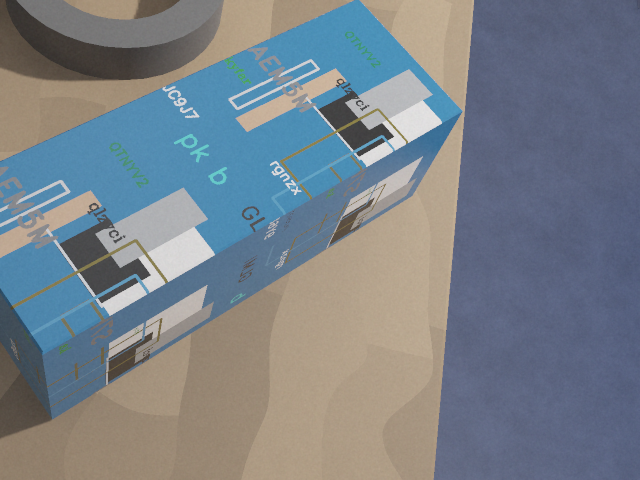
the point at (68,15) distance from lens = 410 mm.
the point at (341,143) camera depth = 348 mm.
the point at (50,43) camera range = 413 mm.
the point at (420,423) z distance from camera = 375 mm.
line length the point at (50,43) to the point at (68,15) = 16 mm.
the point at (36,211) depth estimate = 304 mm.
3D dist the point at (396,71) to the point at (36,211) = 164 mm.
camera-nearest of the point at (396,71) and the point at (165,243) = The point at (165,243).
